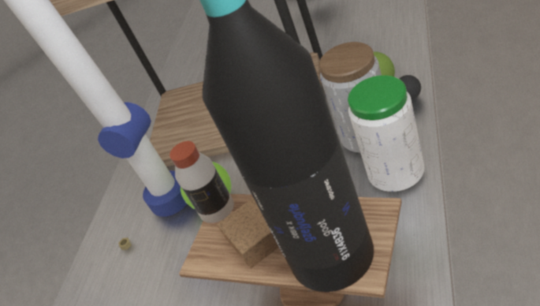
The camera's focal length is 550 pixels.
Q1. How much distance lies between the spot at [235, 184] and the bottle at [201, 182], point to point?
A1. Roughly 24.0 centimetres in a straight line.

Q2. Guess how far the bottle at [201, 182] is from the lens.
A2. Close to 61.0 centimetres.

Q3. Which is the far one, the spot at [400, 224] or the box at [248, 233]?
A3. Looks like the spot at [400, 224].

